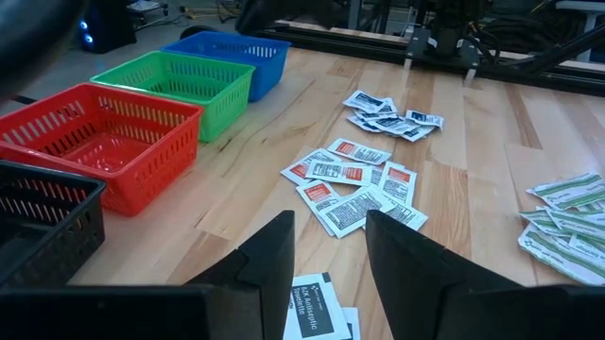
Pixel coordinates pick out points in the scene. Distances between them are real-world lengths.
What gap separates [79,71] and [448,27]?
319.0 cm

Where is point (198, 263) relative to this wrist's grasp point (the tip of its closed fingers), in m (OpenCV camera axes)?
(-0.087, 0.048, 0.113)

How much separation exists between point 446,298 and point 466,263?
14mm

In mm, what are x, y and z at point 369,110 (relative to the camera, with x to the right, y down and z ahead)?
(87, -83, 412)

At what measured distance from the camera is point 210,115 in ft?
1.029

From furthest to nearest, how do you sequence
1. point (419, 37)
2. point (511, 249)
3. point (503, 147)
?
1. point (419, 37)
2. point (503, 147)
3. point (511, 249)

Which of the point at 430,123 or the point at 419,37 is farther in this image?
the point at 419,37

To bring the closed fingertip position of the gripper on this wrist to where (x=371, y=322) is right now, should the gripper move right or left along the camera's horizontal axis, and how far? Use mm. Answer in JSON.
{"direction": "right", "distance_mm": 32}

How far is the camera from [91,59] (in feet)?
9.500

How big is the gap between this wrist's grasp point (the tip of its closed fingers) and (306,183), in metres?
0.185

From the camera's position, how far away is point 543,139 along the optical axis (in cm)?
37.6

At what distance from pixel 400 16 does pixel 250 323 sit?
329.8cm

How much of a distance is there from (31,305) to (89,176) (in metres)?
0.217

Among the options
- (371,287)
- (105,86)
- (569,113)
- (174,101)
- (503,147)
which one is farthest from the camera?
(569,113)

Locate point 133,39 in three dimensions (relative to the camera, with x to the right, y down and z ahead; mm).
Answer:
(-1859, -1456, 3301)

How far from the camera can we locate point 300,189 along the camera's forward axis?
0.287 metres

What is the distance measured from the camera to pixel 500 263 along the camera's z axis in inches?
9.15

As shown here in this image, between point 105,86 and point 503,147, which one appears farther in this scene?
point 503,147

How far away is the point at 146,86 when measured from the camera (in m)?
0.397

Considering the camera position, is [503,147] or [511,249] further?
[503,147]

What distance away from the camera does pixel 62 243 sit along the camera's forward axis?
7.30 inches

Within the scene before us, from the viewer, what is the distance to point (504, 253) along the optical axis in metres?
0.240

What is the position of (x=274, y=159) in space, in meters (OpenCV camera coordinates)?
(-0.032, -0.014, 0.326)

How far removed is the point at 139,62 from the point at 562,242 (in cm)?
47.9

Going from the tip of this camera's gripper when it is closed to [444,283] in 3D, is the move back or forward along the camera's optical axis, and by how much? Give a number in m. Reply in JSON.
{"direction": "back", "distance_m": 0.050}

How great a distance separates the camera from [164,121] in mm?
309

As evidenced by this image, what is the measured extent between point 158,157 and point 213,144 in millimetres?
97
